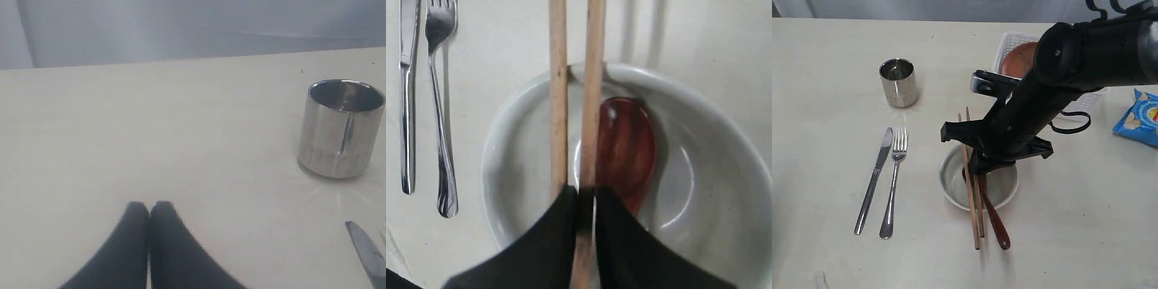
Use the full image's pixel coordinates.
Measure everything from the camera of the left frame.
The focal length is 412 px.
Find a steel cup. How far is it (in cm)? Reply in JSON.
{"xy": [342, 127], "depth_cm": 37.6}
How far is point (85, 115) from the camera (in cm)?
55.0
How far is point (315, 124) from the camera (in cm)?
39.3
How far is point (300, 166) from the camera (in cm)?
43.0
